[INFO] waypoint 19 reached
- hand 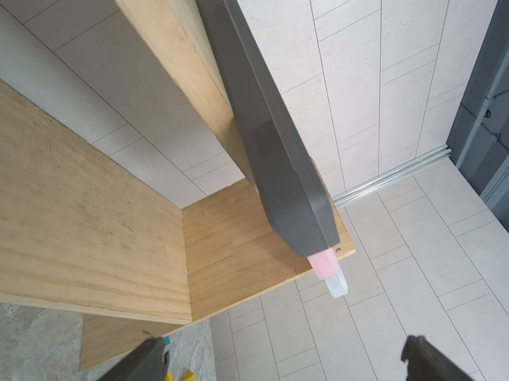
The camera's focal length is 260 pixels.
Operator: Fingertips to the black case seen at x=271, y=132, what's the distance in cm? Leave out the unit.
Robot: 8.6
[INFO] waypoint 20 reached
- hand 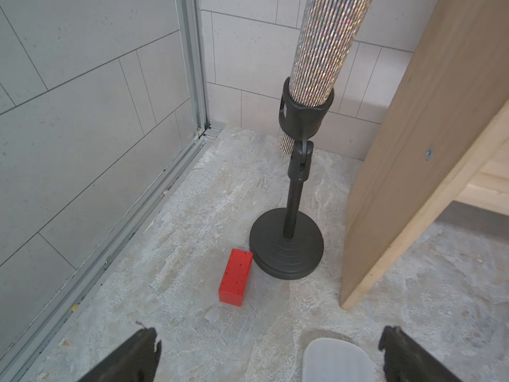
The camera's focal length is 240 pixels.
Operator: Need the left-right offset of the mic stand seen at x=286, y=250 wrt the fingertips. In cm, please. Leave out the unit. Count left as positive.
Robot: -2.1
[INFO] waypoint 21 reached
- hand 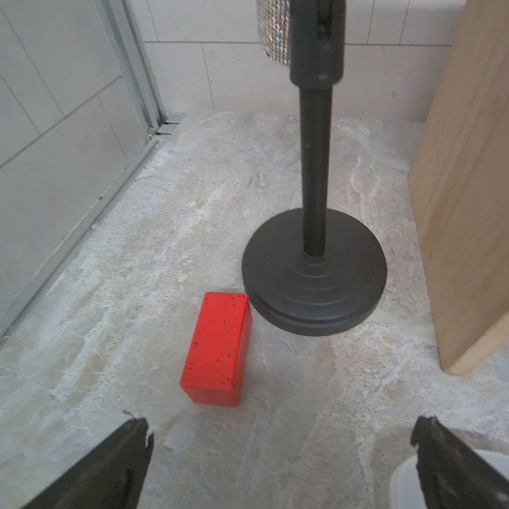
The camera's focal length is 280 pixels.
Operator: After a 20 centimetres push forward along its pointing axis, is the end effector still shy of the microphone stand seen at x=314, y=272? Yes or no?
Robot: no
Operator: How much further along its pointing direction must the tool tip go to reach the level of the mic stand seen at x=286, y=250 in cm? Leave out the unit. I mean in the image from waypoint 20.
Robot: 20.6
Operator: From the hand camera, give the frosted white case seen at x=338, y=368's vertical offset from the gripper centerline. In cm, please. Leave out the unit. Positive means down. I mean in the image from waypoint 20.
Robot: +18.4
